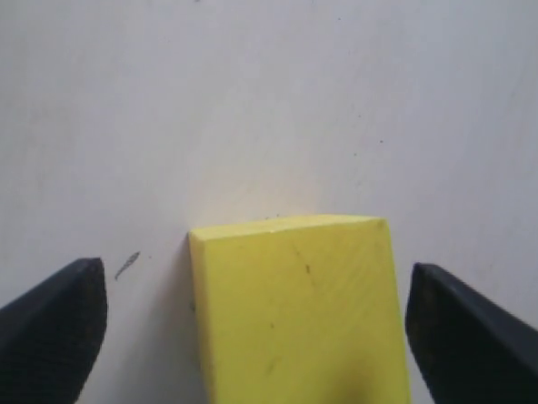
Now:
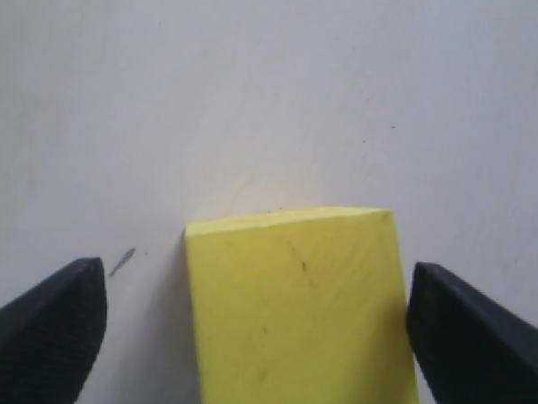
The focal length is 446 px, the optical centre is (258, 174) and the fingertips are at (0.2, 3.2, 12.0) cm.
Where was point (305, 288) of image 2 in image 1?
[309, 289]
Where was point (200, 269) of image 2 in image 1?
[212, 270]
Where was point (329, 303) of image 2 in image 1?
[330, 303]
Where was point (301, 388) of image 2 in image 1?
[305, 380]
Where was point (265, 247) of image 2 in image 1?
[273, 250]
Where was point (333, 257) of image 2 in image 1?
[333, 261]
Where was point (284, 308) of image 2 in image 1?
[290, 306]
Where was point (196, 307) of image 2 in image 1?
[208, 305]
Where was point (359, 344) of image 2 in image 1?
[357, 341]
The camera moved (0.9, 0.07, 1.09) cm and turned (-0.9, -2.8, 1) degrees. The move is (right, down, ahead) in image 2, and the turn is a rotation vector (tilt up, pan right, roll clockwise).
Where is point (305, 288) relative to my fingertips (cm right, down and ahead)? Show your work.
In image 1: (309, 289)
Lens distortion: small
Corrected for the turn = (309, 289) rotated by (0.9, 2.8, -1) degrees = (333, 281)
Shift in x = 333 - 305 = 28 px
Pixels from centre = 333 - 258 = 75 px
Depth = (focal length * move right - pixels from centre * move ahead) / shift = (446 * 0.9 - 75 * 1.09) / 28 = (401.4 - 81.75) / 28 = 319.65 / 28 = 11.4 cm
Right of the camera = (x - centre x) * depth / focal length = (305 - 258) * 11.4 / 446 = 1.2 cm
Down from the camera = (y - centre y) * depth / focal length = (288 - 174) * 11.4 / 446 = 2.9 cm
From the fingertips = (right, down, depth) - fingertips = (1.2, 2.9, 11.4) - (0.2, 3.2, 12.0) = (1.0, -0.3, -0.6) cm
Between the fingers? yes
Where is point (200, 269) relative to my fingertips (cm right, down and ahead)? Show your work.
In image 1: (212, 270)
Lens distortion: small
Corrected for the turn = (212, 270) rotated by (0.9, 2.8, -1) degrees = (236, 263)
Shift in x = 236 - 200 = 36 px
Pixels from centre = 236 - 258 = -22 px
Depth = (focal length * move right - pixels from centre * move ahead) / shift = (446 * 0.9 - (-22) * 1.09) / 36 = (401.4 - (-23.98)) / 36 = 425.38 / 36 = 11.8 cm
Right of the camera = (x - centre x) * depth / focal length = (200 - 258) * 11.8 / 446 = -1.5 cm
Down from the camera = (y - centre y) * depth / focal length = (269 - 174) * 11.8 / 446 = 2.5 cm
From the fingertips = (right, down, depth) - fingertips = (-1.5, 2.5, 11.8) - (0.2, 3.2, 12.0) = (-1.7, -0.7, -0.2) cm
Between the fingers? yes
